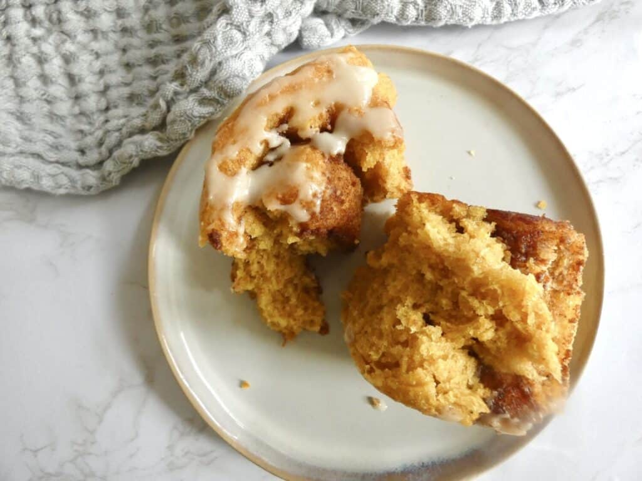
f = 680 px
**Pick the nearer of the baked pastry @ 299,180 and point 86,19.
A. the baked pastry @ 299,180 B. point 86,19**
A

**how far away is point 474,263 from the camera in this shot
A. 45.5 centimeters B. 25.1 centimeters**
B

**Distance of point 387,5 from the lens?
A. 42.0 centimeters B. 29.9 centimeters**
B

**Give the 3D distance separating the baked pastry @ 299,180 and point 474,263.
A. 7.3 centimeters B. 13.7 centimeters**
A

